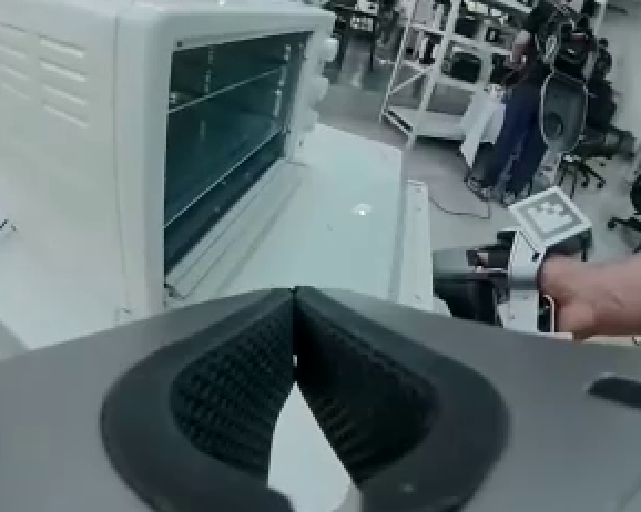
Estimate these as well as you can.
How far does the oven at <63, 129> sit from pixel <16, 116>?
6.9 cm.
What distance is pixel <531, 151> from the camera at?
207.9 cm.
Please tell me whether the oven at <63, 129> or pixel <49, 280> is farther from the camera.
Pixel <49, 280>.
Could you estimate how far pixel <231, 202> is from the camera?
40.7 cm.
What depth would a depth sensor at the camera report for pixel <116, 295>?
27.9 cm.
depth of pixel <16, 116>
18.8 cm.
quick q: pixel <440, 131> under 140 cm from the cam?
No.
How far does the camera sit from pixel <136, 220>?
20.7 cm.
